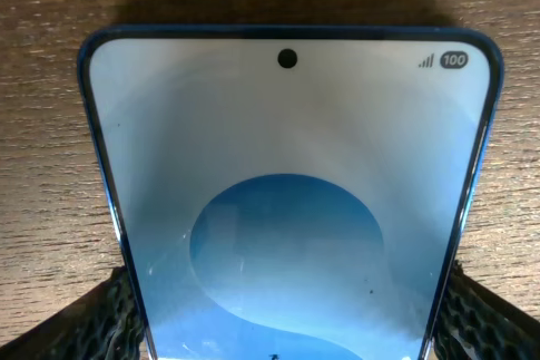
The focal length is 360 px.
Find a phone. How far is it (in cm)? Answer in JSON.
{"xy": [288, 136], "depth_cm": 6.5}
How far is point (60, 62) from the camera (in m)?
0.070
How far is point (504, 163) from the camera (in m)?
0.080
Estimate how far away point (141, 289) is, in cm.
8.1
